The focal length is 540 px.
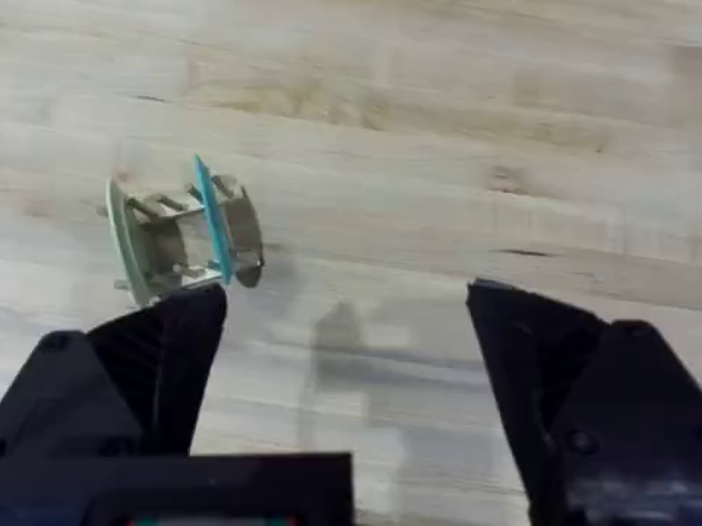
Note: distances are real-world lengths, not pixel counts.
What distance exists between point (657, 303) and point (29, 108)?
2.148 ft

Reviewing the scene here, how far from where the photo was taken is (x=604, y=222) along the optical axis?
1.764ft

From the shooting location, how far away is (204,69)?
1.776 ft

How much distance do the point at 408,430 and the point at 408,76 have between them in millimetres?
353

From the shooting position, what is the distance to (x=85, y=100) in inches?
21.04

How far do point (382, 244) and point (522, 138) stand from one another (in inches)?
7.11

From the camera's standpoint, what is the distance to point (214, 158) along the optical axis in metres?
0.532

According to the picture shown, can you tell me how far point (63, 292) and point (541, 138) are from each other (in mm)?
498

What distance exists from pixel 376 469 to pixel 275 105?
37.0cm

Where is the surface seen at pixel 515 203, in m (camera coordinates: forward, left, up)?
(0.537, -0.164, 0.059)

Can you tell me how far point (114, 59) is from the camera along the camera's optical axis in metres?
0.540

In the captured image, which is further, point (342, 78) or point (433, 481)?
point (342, 78)

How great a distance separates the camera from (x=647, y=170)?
1.786 ft

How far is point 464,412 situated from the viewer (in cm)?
51.5

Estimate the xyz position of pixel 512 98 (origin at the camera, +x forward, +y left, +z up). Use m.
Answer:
(0.548, -0.165, 0.169)

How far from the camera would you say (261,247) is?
1.721 feet

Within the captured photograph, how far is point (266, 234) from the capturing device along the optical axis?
527 millimetres

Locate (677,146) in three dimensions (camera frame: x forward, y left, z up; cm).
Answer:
(54.8, -33.3, 11.9)

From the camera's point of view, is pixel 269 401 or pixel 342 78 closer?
pixel 269 401

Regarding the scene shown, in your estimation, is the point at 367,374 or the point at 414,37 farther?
the point at 414,37

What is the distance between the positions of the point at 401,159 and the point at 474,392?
23.9 centimetres
